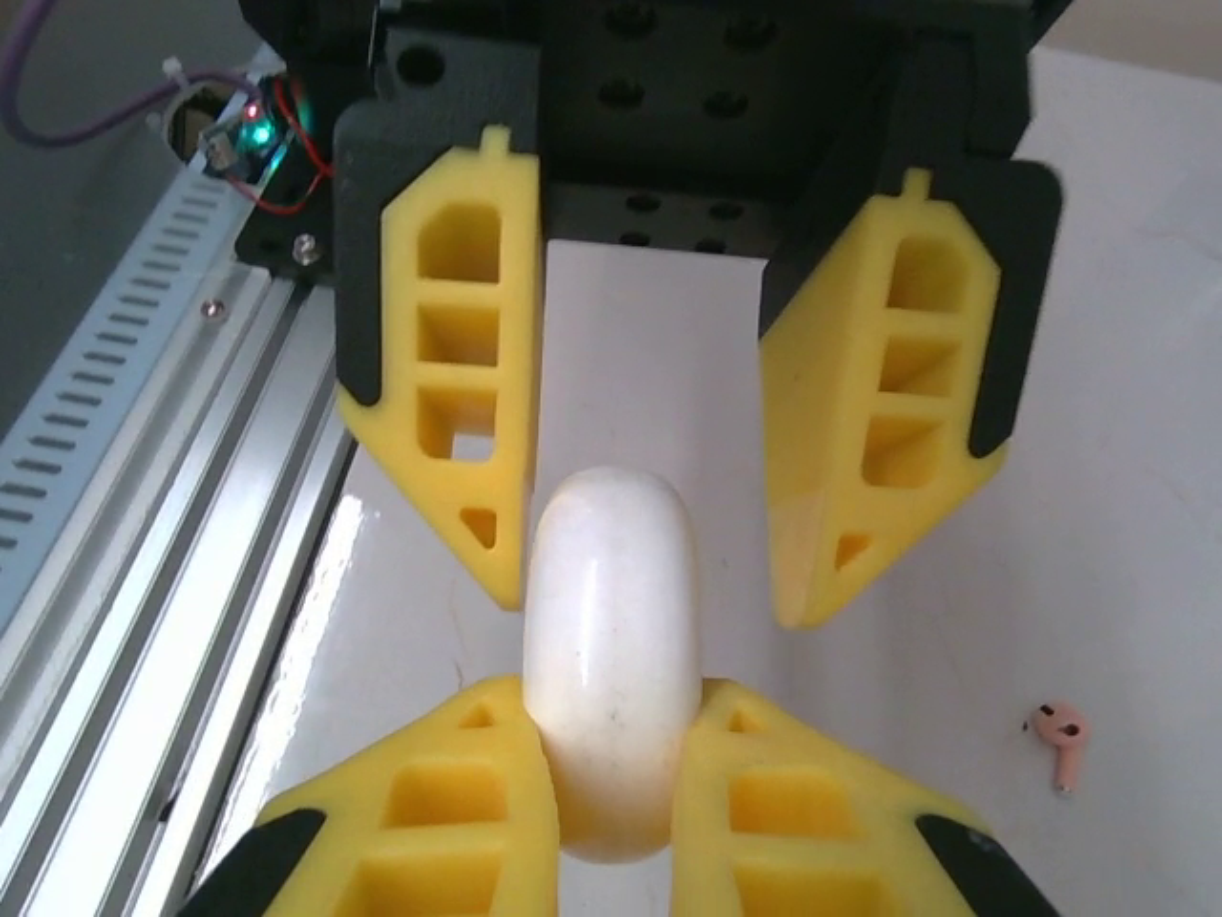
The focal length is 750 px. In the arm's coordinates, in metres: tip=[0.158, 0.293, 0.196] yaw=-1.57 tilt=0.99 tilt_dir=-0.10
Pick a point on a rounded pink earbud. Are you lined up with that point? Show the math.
Rounded pink earbud: pixel (1058, 721)
Spot straight below the gripper: (617, 727)
Offset right in the image ~ 0.189 m
Offset up in the image ~ 0.036 m
Image right, in the arm's axes = (cos(yaw), sin(yaw)) = (cos(-1.57), sin(-1.57)) = (0.001, -1.000)
Image up, in the arm's axes = (-sin(yaw), cos(yaw)) = (1.000, 0.001)
Move = offset right * image right + offset up * image up = 0.189 * (0.001, -1.000) + 0.036 * (1.000, 0.001) = (0.036, -0.189) m
New position = tip + move = (0.158, 0.293) + (0.036, -0.189) = (0.194, 0.104) m
Length of the move = sqrt(0.036**2 + (-0.189)**2) = 0.192 m
Lined up (within 0.02 m)? 0.192 >= 0.02, so no
